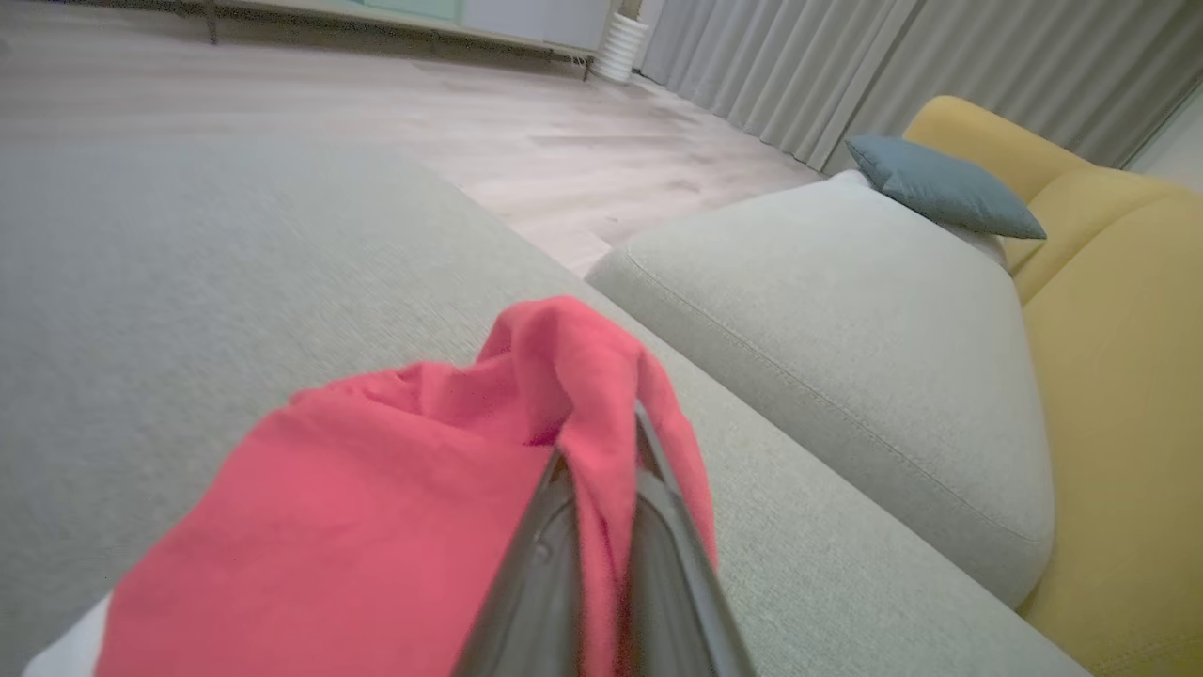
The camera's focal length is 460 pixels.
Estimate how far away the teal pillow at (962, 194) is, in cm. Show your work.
True size ≈ 54.2 cm
Edge pixels: (852, 156), (1037, 221)
Apparent size = sqrt((1037 - 852)^2 + (221 - 156)^2) = 196 px
Depth = focal length * true size / apparent size = 460 * 54.2 / 196 = 127.2 cm
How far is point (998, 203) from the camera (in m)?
1.236
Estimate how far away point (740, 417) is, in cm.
32.0
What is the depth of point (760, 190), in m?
2.283
